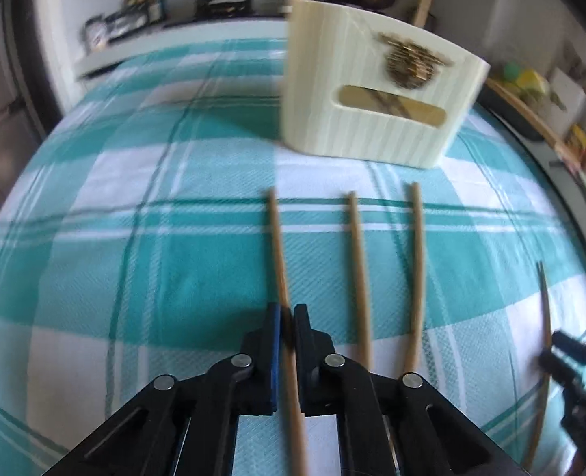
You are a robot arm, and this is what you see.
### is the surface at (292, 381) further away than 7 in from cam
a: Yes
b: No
b

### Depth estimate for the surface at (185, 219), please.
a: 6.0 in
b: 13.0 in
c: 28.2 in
a

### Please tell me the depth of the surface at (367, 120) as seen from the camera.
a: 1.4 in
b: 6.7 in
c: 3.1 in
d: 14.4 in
b

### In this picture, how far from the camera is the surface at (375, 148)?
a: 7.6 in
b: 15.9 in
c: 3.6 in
a

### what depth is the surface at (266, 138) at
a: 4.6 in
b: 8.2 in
b

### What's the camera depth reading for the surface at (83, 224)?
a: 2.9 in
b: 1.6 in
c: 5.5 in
c

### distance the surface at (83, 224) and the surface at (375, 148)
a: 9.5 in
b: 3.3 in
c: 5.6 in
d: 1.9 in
a

